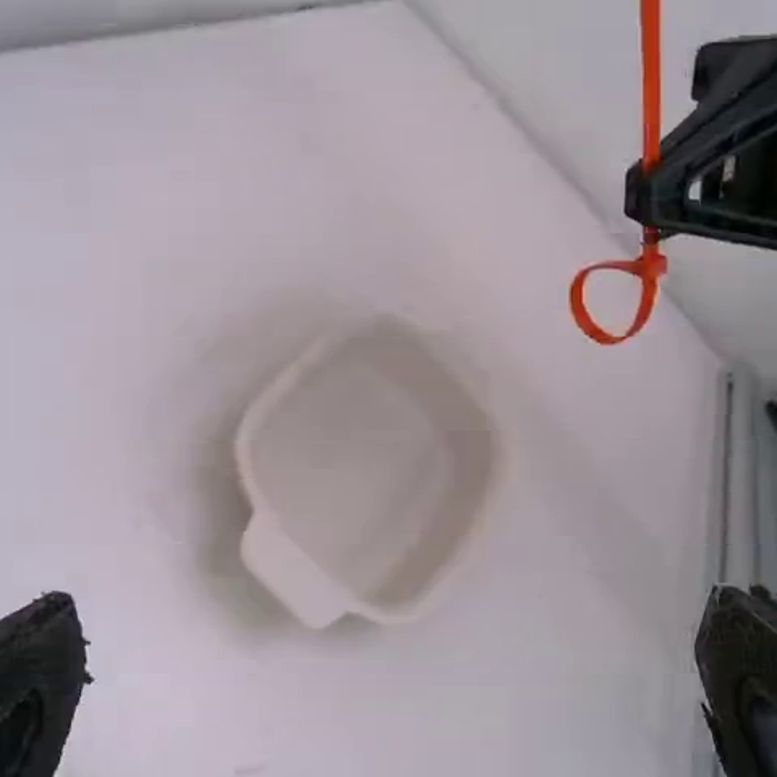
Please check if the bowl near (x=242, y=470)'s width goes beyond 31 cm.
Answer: No.
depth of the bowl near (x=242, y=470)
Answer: 0.298 m.
